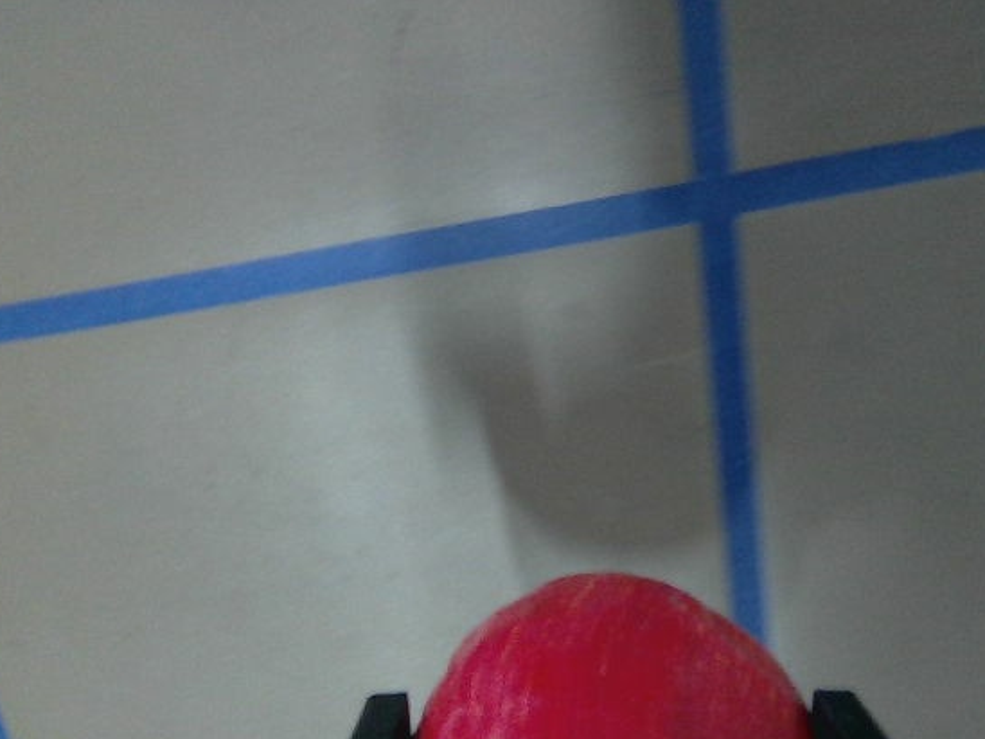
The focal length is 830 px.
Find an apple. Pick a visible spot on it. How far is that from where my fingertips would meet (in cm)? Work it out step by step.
Where the fingertips would meet: at (617, 715), depth ~ 16.0 cm
Apple: at (606, 711), depth ~ 12.4 cm
Ahead = object depth - fingertip depth = 12.4 - 16.0 = -3.6 cm
Right of the fingertips ~ -0.4 cm
Down from the fingertips ~ -1.4 cm
Straight-line distance = sqrt(ahead**2 + right**2 + down**2) = sqrt((-3.6)**2 + (-0.4)**2 + (-1.4)**2) = 3.9 cm
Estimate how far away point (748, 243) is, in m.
0.209
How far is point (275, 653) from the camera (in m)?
0.252
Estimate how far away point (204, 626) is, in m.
0.251
